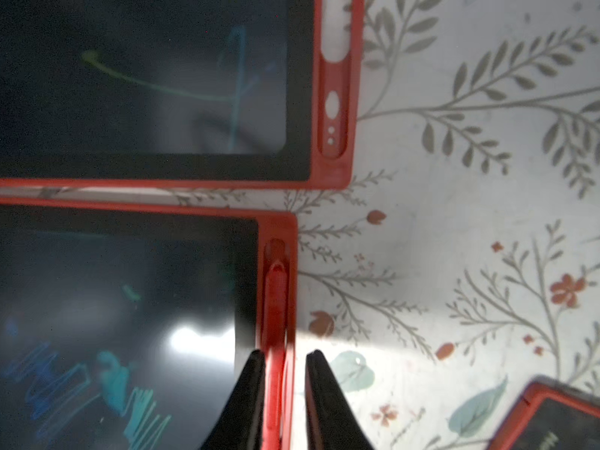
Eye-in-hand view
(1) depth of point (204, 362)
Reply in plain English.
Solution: Point (204, 362) sits about 10.7 centimeters away.
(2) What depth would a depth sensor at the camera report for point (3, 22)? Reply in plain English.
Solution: 8.4 centimeters, roughly.
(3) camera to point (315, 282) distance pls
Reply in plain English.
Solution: It's 10.3 centimeters away.
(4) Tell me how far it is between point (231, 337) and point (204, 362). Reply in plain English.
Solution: Estimated: 1.6 centimeters.
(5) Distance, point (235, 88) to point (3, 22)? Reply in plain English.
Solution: approx 8.6 centimeters
